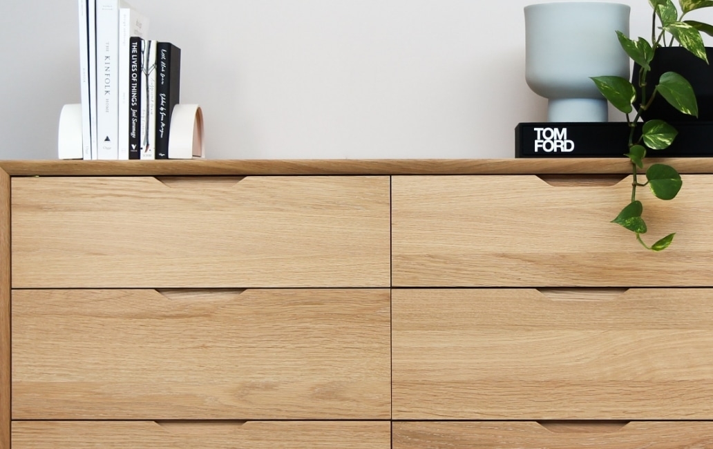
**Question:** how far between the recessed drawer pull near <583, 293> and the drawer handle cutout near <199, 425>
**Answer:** 0.75 m

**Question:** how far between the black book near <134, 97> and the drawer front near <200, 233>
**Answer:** 0.32 m

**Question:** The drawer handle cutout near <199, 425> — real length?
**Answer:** 0.17 m

